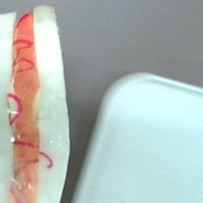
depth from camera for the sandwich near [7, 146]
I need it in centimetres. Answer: 13.0 centimetres
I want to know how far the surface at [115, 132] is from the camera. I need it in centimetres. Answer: 35.1 centimetres
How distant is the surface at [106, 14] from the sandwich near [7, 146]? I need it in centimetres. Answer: 22.4 centimetres
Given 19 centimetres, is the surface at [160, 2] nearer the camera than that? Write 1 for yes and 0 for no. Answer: 0
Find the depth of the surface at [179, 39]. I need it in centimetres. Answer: 34.7 centimetres
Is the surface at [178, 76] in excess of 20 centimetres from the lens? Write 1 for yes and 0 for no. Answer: 1
